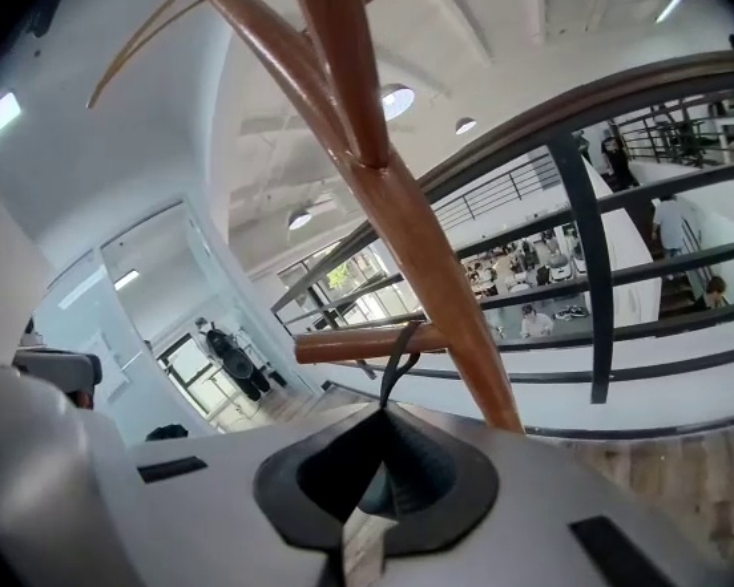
Can you tell how far the surface at (505,189) is from the camera in feet? Tell me briefly. Answer: That's 13.0 ft.
is the surface at (535,186) more distant from the lens than the rack at (414,231) Answer: Yes
Which is further into the scene, the surface at (420,241) or the surface at (483,197)? Tell me briefly. Answer: It would be the surface at (483,197).
please estimate depth for the surface at (420,132)
Answer in feet. Tell me briefly. Answer: Close to 14.7 ft.
How far is it from the surface at (414,375) over to the surface at (420,241) in feet? Tell me briefly. Answer: approx 3.9 ft
